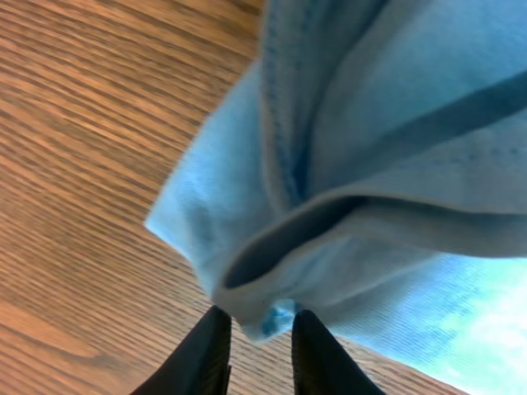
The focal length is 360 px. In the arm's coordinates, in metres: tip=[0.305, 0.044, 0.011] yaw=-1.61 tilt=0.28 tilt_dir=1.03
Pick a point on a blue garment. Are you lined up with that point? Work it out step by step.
Blue garment: pixel (385, 199)
Where the gripper would land: (271, 296)
Offset right in the picture: about 0.030 m
Offset up in the picture: about 0.032 m
Picture right, in the arm's axes = (cos(yaw), sin(yaw)) = (cos(-1.61), sin(-1.61)) = (-0.039, -0.999)
Picture up, in the arm's axes = (-sin(yaw), cos(yaw)) = (0.999, -0.039)
Move = offset right * picture right + offset up * picture up = 0.030 * (-0.039, -0.999) + 0.032 * (0.999, -0.039) = (0.031, -0.031) m
Target = tip + move = (0.305, 0.044) + (0.031, -0.031) = (0.336, 0.013) m
Distance to move = sqrt(0.031^2 + (-0.031)^2) = 0.044 m
Lined up (within 0.02 m)? 0.044 >= 0.02, so no
